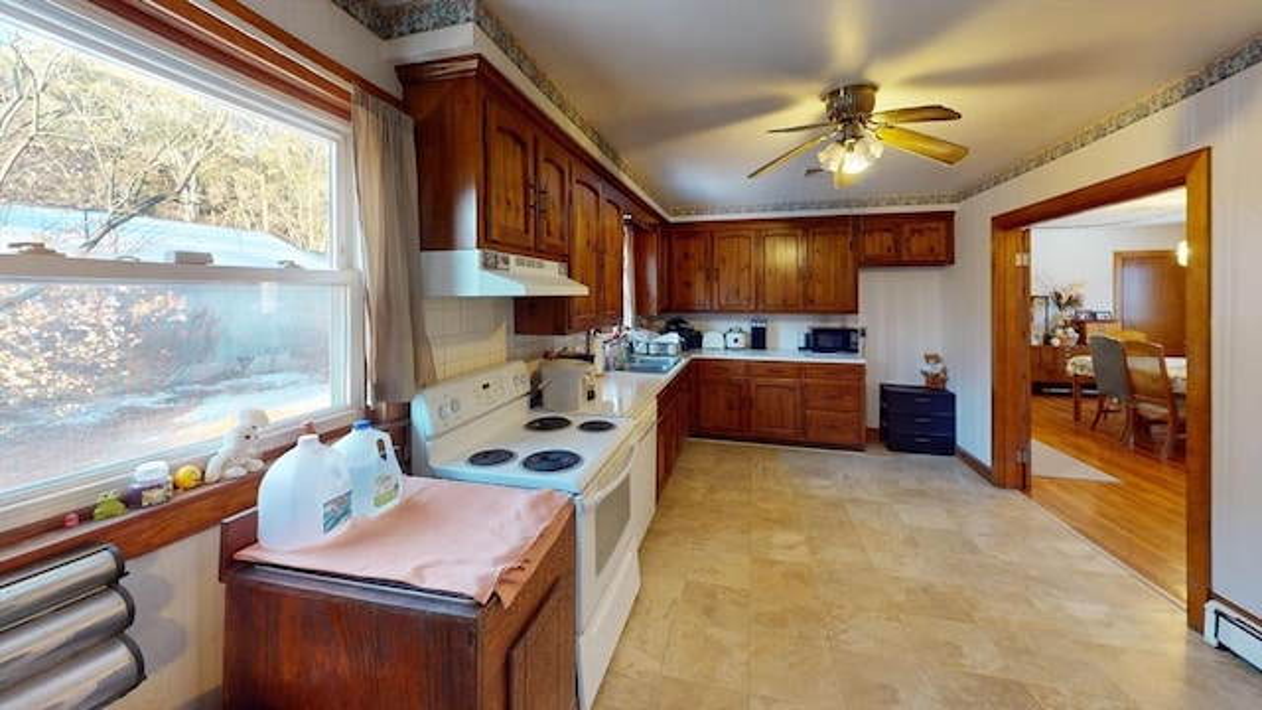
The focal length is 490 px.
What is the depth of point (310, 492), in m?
1.12
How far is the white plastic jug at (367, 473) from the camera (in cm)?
130.5
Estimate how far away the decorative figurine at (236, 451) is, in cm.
124.4
